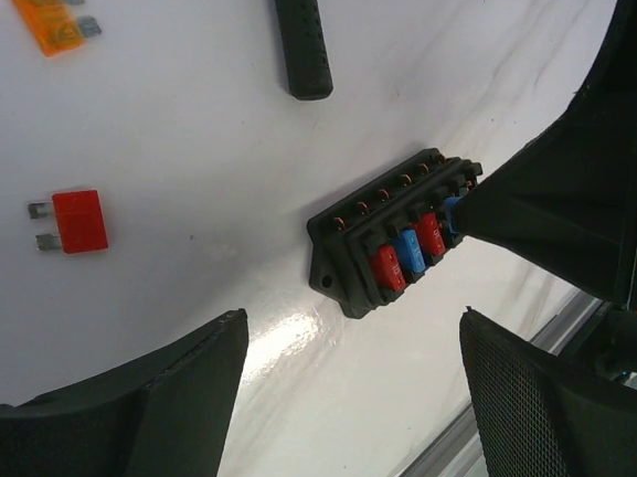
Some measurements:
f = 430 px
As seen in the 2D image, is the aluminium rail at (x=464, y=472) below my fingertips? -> Yes.
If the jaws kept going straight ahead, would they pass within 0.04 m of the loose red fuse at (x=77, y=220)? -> No.
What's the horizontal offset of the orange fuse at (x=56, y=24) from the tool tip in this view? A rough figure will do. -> Taken left-right from the claw, the orange fuse at (x=56, y=24) is located 0.08 m to the left.
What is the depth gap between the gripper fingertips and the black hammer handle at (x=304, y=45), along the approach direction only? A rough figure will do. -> Depth-wise, along the approach, the black hammer handle at (x=304, y=45) lies in front of the fingers by 0.10 m.
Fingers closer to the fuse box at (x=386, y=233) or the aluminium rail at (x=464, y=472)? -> Between the aluminium rail at (x=464, y=472) and the fuse box at (x=386, y=233), my fingertips are closest to the fuse box.
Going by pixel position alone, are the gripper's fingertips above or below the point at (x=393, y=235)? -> In the image, the gripper's fingertips are below the point at (x=393, y=235).
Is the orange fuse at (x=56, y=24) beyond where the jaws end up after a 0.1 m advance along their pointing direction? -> No.
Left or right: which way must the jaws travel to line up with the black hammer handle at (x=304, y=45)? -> In this image, the black hammer handle at (x=304, y=45) sits on the gripper's left.
